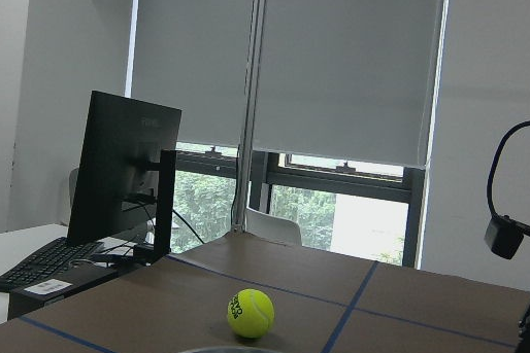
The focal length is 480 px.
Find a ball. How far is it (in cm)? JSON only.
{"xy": [251, 313], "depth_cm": 67.4}
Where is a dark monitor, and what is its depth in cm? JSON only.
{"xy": [119, 197], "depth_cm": 108.7}
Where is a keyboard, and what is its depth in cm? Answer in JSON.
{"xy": [47, 261], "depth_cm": 120.0}
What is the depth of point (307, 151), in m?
2.48
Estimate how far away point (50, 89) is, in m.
2.32
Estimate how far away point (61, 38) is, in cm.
235.9
